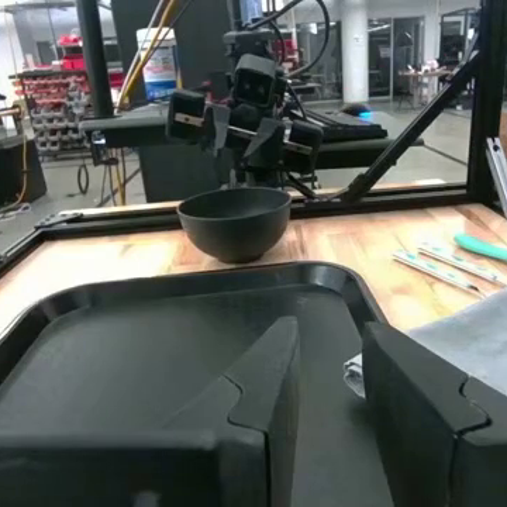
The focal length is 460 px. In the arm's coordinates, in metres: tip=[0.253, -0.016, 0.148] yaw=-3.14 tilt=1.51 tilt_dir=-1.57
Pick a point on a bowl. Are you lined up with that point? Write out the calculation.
Bowl: at (240, 230)
Going straight down, the gripper lands: below the image
Gap right in the image ≈ -0.080 m
Gap up in the image ≈ 0.423 m
Image right, in the arm's axes = (cos(yaw), sin(yaw)) = (cos(-3.14), sin(-3.14)) = (-1.000, -0.002)
Image up, in the arm's axes = (-sin(yaw), cos(yaw)) = (0.002, -1.000)
Move = gap right × image right + gap up × image up = -0.080 × (-1.000, -0.002) + 0.423 × (0.002, -1.000) = (0.081, -0.423) m
Goal = tip + move = (0.253, -0.016) + (0.081, -0.423) = (0.334, -0.439) m
Length of the move = √(0.081² + (-0.423)²) = 0.431 m
Lined up (within 0.02 m)? 0.431 ≥ 0.02, so no
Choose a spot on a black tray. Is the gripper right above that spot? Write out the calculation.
Black tray: at (114, 338)
Going straight down, the gripper lands: below the image
Gap right in the image ≈ -0.199 m
Gap up in the image ≈ 0.290 m
Image right, in the arm's axes = (cos(yaw), sin(yaw)) = (cos(-3.14), sin(-3.14)) = (-1.000, -0.002)
Image up, in the arm's axes = (-sin(yaw), cos(yaw)) = (0.002, -1.000)
Move = gap right × image right + gap up × image up = -0.199 × (-1.000, -0.002) + 0.290 × (0.002, -1.000) = (0.200, -0.290) m
Goal = tip + move = (0.253, -0.016) + (0.200, -0.290) = (0.453, -0.306) m
Length of the move = √(0.200² + (-0.290)²) = 0.352 m
Lined up (within 0.02 m)? 0.352 ≥ 0.02, so no
